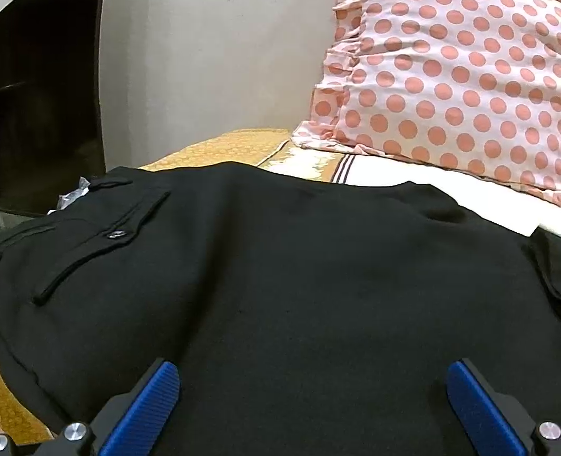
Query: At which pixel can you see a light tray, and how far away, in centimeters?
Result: I can't tell, because I don't see any light tray.
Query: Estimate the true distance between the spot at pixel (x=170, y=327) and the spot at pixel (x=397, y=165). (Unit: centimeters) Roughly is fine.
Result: About 39 centimeters.
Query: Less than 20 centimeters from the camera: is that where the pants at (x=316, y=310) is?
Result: Yes.
